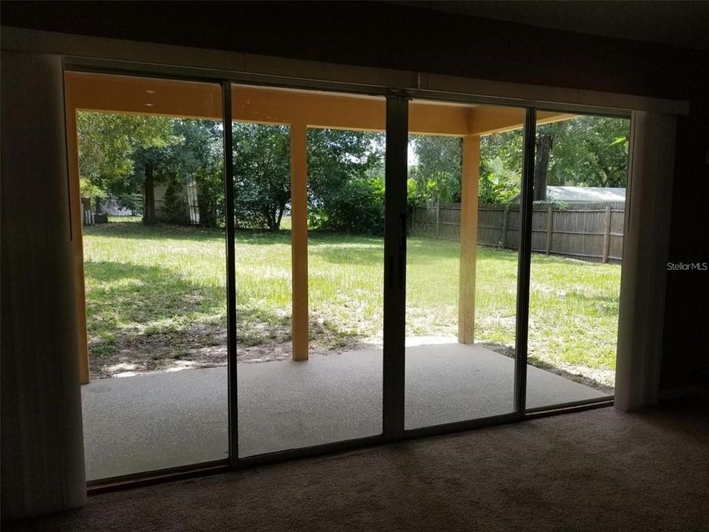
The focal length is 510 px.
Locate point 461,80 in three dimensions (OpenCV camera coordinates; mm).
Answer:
(636, -1099, 3006)

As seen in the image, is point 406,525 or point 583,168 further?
point 583,168

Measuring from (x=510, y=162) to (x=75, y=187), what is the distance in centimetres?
263

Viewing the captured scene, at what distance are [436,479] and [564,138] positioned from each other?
7.83 ft

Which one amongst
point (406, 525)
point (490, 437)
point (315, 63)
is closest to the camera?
point (406, 525)

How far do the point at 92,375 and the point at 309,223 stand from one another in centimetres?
146

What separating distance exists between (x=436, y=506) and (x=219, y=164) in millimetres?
2056

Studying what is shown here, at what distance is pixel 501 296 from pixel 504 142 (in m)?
1.03

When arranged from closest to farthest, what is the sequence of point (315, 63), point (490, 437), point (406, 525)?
point (406, 525)
point (315, 63)
point (490, 437)

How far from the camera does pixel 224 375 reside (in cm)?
291

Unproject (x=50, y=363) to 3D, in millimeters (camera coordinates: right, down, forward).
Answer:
(-1396, 446, 2334)

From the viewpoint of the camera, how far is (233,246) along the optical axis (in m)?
2.79

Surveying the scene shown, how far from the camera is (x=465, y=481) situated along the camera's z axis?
2646 millimetres

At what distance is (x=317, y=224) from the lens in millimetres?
3053

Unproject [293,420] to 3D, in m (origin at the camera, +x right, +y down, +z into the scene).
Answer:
(-0.38, 0.96, 3.17)

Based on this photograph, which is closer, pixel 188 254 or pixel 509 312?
pixel 188 254

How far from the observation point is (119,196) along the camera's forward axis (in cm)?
266

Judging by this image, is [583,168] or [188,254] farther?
[583,168]

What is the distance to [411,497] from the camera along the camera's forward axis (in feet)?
8.18

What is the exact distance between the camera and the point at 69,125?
267 centimetres

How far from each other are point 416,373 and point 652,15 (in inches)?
101

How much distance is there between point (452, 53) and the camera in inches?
117

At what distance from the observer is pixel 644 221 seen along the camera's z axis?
348 centimetres
